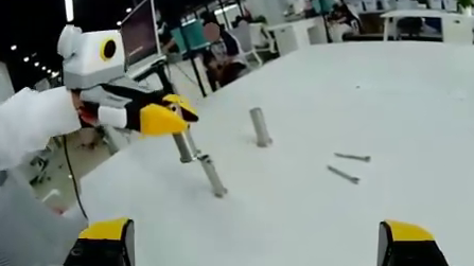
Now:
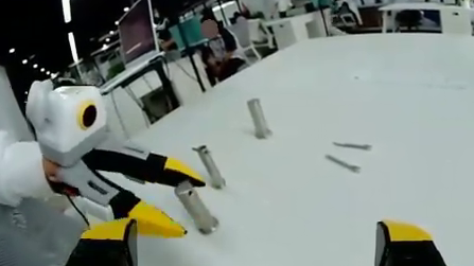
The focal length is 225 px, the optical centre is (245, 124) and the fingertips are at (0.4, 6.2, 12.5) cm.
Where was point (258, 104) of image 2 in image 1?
[260, 113]
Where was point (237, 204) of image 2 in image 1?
[238, 212]
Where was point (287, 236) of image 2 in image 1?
[288, 245]
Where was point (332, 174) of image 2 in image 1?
[333, 185]
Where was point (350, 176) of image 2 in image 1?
[351, 187]
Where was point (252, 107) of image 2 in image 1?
[254, 116]
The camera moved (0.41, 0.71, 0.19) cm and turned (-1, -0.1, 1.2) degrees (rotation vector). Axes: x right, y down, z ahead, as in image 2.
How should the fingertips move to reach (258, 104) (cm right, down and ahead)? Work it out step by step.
Same point in image 1: (260, 113)
Lens distortion: small
With the camera's turn undone = (260, 113) rotated by (1, 0.1, -1.2) degrees = (260, 109)
Parallax in y = 109 - 104 = 5 px, too small to triangulate
Depth ≈ 35.2 cm
Right of the camera = (x - centre x) · depth / focal length = (258 - 245) · 35.2 / 225 = 2.0 cm
Down from the camera = (y - centre y) · depth / focal length = (104 - 124) · 35.2 / 225 = -3.1 cm
Offset = (right, down, depth) - fingertips = (2.0, -3.1, 35.2) - (0.4, 6.2, 12.5) = (1.6, -9.3, 22.7) cm
Between the fingers? no
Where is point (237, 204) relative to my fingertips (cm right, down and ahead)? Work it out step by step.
Same point in image 1: (238, 212)
Lens distortion: small
With the camera's turn undone = (238, 212) rotated by (1, 0.1, -1.2) degrees = (240, 208)
Parallax in y = 208 - 204 = 4 px, too small to triangulate
Depth ≈ 25.6 cm
Right of the camera ≈ -1.1 cm
Down from the camera ≈ 9.5 cm
Offset = (right, down, depth) - fingertips = (-1.1, 9.5, 25.6) - (0.4, 6.2, 12.5) = (-1.5, 3.3, 13.1) cm
Between the fingers? no
